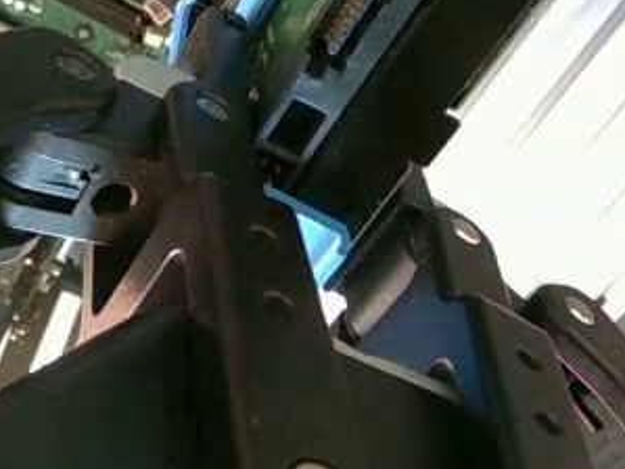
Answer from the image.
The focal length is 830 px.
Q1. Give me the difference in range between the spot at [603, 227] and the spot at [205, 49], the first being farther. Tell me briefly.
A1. The spot at [603, 227] sits 393 mm further back.

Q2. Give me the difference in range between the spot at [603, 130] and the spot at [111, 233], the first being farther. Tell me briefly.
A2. The spot at [603, 130] sits 386 mm further back.

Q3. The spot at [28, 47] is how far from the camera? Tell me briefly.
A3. Somewhere near 106 mm.

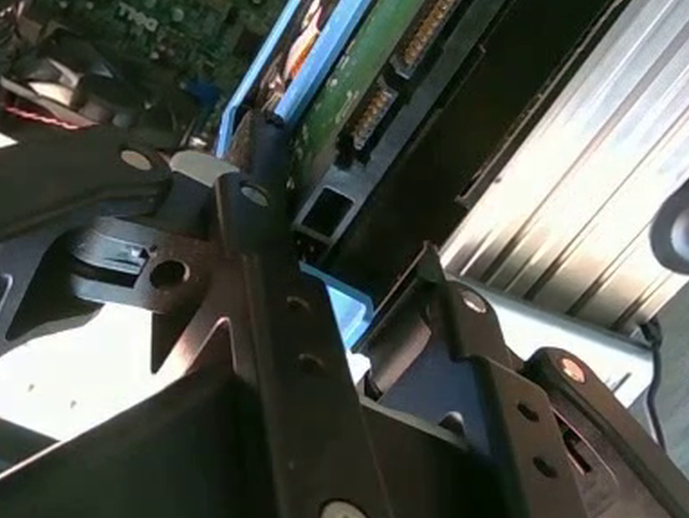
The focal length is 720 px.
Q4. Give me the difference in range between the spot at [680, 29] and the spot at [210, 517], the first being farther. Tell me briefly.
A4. The spot at [680, 29] sits 405 mm further back.

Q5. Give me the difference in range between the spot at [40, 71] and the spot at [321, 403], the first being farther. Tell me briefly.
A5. The spot at [40, 71] sits 260 mm further back.

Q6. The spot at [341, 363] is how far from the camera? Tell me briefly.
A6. Somewhere near 89 mm.

